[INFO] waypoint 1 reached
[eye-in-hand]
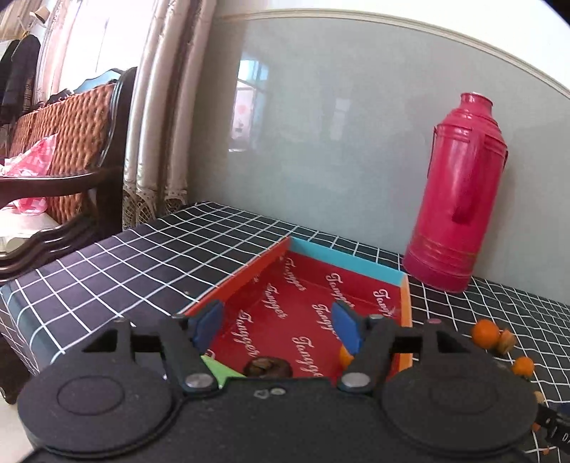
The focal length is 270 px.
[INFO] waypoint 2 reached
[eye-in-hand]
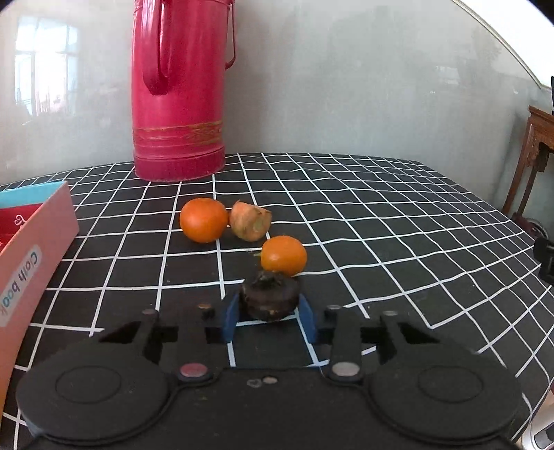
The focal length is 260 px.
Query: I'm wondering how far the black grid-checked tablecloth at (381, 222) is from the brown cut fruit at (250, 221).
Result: 15.9 centimetres
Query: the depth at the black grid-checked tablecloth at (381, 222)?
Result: 28.0 centimetres
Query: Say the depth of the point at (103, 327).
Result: 13.4 centimetres
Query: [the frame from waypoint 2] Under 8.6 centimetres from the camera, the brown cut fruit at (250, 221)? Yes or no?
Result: no
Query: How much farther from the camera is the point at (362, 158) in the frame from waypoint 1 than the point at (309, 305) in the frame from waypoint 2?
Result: 41.7 centimetres
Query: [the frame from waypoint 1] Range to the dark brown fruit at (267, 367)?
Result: 18.5 centimetres
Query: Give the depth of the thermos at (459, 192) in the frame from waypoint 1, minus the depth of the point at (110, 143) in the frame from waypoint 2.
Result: -5.8 centimetres
